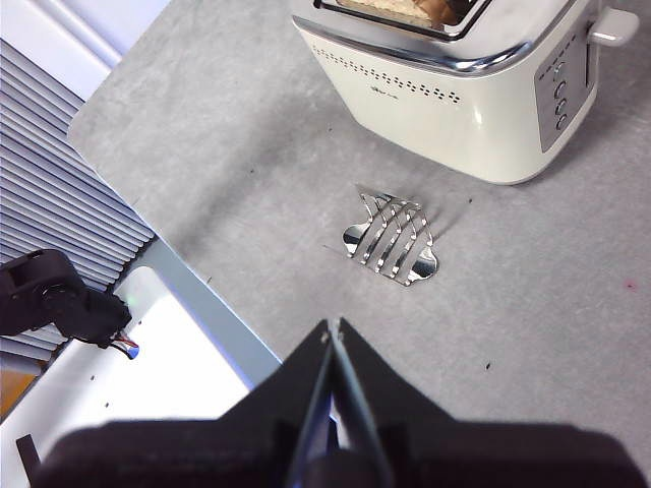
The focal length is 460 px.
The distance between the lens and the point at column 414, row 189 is 0.50m.
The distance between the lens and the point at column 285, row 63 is 0.68m.
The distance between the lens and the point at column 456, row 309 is 0.43m.
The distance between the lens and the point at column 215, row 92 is 0.73m.
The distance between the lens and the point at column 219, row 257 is 0.59m.
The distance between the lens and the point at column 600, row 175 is 0.42m.
